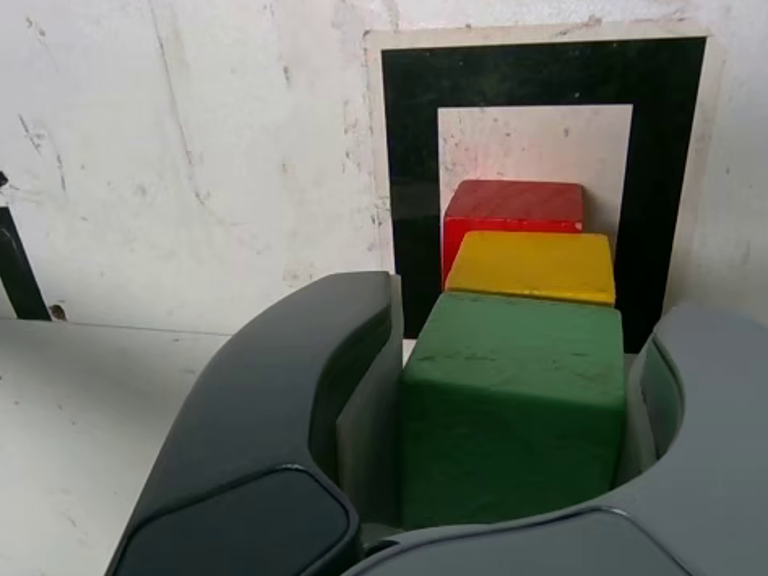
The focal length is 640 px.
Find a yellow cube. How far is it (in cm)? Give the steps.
Location: (536, 265)
Edge pixels: (458, 256), (611, 271)
Apparent size = sqrt((611 - 458)^2 + (271 - 256)^2) = 154 px
True size: about 3.7 cm
Depth = focal length * true size / apparent size = 640 * 3.7 / 154 = 15.4 cm
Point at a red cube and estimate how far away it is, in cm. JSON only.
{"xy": [486, 205], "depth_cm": 19.1}
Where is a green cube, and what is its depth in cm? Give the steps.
Location: (510, 382)
Edge pixels: (401, 410), (624, 410)
Apparent size = 624 - 401 = 223 px
True size: about 3.7 cm
Depth = focal length * true size / apparent size = 640 * 3.7 / 223 = 10.6 cm
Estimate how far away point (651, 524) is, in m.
0.06
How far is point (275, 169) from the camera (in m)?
0.23
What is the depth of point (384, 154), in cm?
21.8
